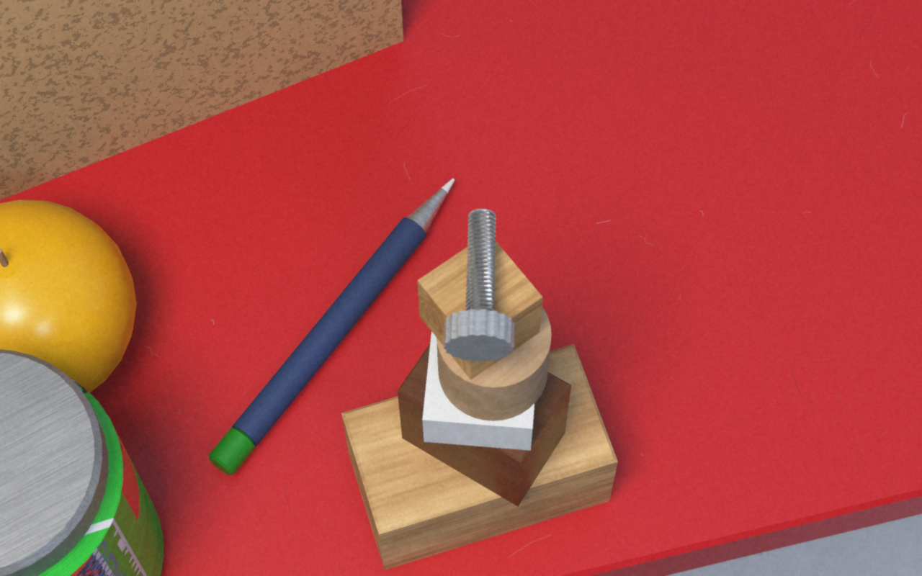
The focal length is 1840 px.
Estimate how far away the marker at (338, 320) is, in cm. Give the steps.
Real span ≈ 14.6 cm
Edges: (217, 468), (454, 179)
Span in pixels = sqrt((454 - 217)^2 + (468 - 179)^2) = 374 px
Depth = focal length * real span / span in pixels = 1840 * 14.6 / 374 = 71.8 cm
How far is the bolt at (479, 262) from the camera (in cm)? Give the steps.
Real span ≈ 4.3 cm
Edges: (479, 209), (479, 360)
Span in pixels = 360 - 209 = 151 px
Depth = focal length * real span / span in pixels = 1840 * 4.3 / 151 = 52.4 cm
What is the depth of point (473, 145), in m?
0.730
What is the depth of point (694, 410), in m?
0.682
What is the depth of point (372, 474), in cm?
62.5
